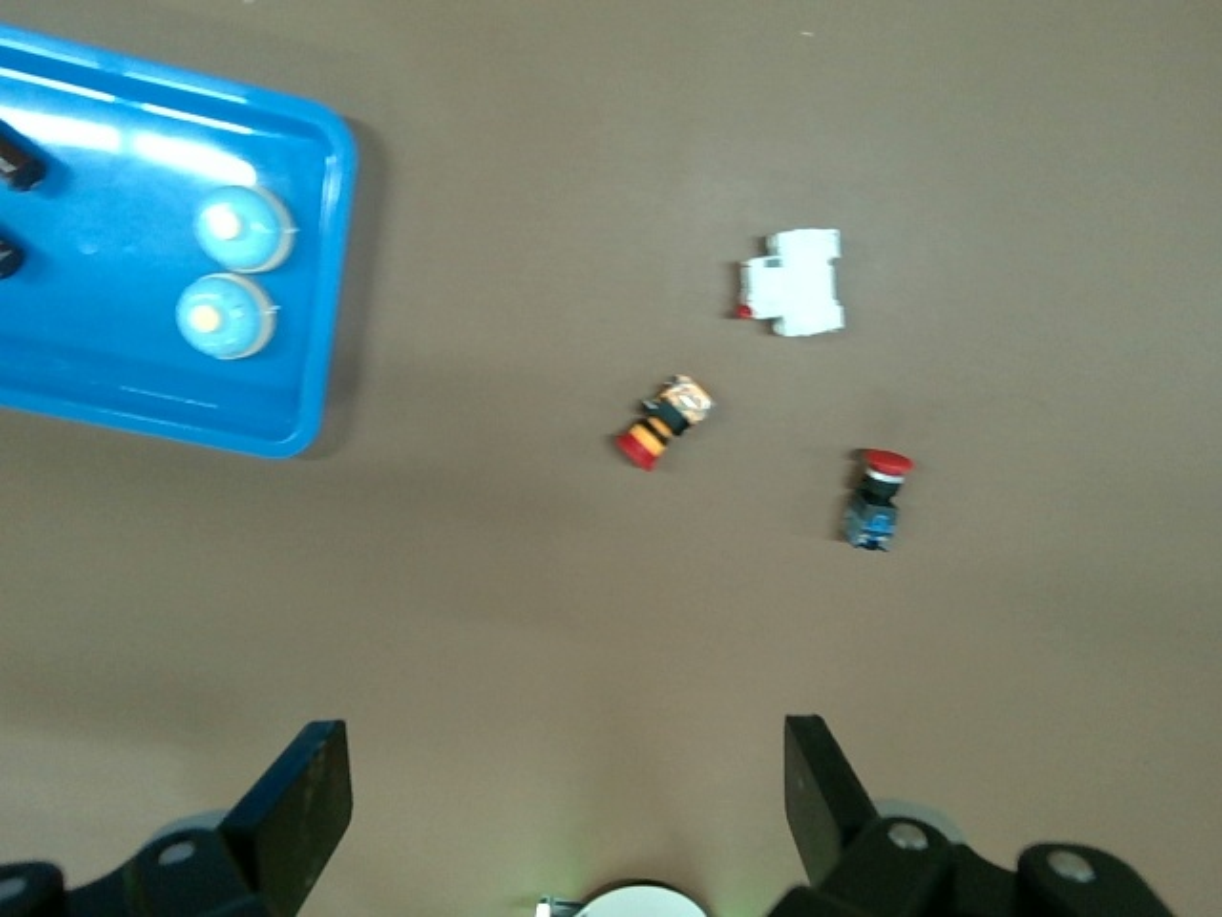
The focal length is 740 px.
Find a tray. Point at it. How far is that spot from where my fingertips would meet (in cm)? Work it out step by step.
Where the fingertips would meet: at (566, 730), depth ~ 16.4 cm
Tray: at (138, 138), depth ~ 54.2 cm
Ahead = object depth - fingertip depth = 54.2 - 16.4 = 37.8 cm
Right of the fingertips ~ -34.3 cm
Down from the fingertips ~ -29.9 cm
Straight-line distance = sqrt(ahead**2 + right**2 + down**2) = sqrt(37.8**2 + (-34.3)**2 + (-29.9)**2) = 59.2 cm
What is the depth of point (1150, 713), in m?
0.685
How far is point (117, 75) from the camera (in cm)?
50.8
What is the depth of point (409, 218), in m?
0.564
